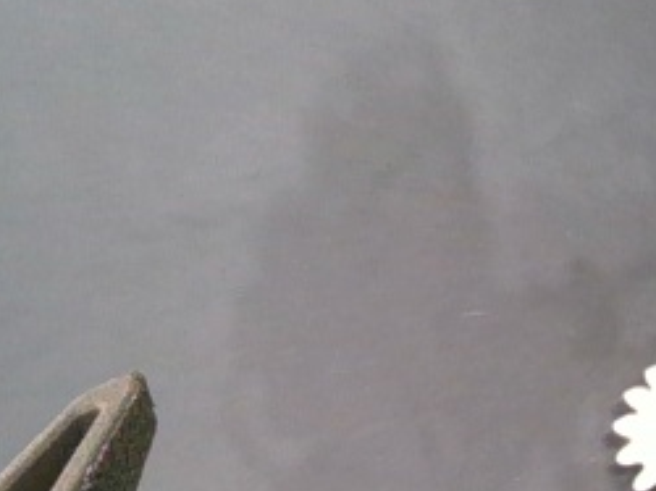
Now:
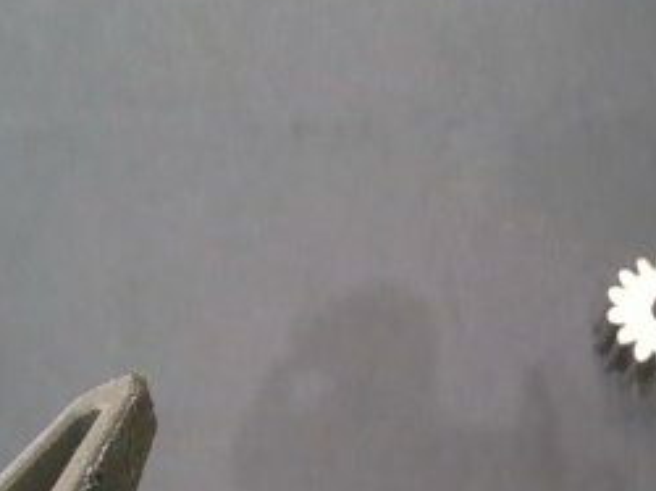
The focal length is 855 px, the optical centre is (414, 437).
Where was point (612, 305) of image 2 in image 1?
[623, 435]
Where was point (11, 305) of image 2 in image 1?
out of view
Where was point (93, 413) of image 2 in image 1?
on the gripper
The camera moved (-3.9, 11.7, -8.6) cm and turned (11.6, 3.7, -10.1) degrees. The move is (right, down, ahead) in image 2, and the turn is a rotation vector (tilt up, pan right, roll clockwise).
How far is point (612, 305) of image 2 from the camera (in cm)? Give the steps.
Match in image 1: (623, 435)
Lens distortion: small
Corrected for the turn = (623, 435) rotated by (-11.6, -3.7, 10.1) degrees = (551, 641)
Disparity in y = 641 − 305 = 336 px
Pixels from centre = 641 − 437 = 204 px
Depth = (focal length × move down − pixels from centre × move ahead) / disparity = (855 × 11.7 − 204 × (-8.6)) / 336 = (10003.5 − (-1754.4)) / 336 = 11757.9 / 336 = 35.0 cm
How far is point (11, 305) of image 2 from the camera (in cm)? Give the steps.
Match in image 1: out of view, so can't triangulate
Depth by eye ≈ 37.6 cm
